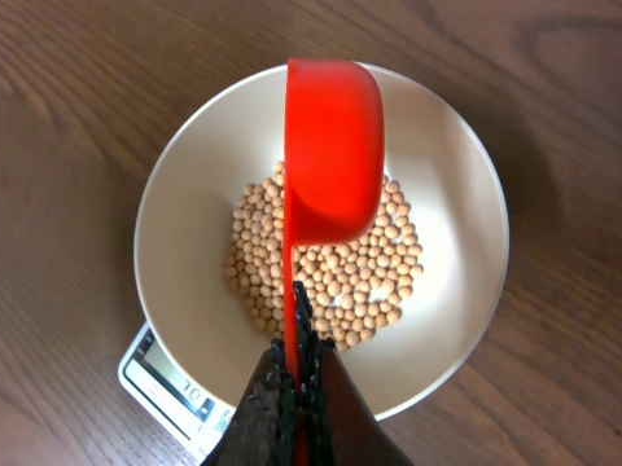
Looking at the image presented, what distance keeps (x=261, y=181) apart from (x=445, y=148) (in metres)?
0.111

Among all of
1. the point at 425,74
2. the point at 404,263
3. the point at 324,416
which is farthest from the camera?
the point at 425,74

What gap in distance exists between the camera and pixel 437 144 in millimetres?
201

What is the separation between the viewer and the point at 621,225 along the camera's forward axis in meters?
0.262

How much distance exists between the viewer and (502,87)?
293 mm

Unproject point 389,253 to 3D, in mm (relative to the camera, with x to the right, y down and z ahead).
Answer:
(43, 11, 237)

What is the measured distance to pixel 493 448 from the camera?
246 millimetres

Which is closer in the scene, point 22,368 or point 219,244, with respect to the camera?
point 219,244

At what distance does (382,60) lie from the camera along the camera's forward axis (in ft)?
1.026

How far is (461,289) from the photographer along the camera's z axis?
0.197 metres

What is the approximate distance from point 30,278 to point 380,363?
28.3cm

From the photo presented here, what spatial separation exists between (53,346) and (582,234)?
0.371 m

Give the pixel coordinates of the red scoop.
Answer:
[331,149]

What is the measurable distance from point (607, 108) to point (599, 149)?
0.029 meters

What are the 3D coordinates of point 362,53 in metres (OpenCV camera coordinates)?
(0.038, -0.135, 0.317)

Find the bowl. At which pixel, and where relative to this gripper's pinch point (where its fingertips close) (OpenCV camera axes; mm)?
(467,168), offset (74, -62, 93)

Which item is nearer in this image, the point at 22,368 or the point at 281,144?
the point at 281,144

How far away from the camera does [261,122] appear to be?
0.756 feet

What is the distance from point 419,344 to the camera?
7.91 inches

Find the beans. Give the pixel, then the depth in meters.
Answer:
[324,278], 0.237 meters
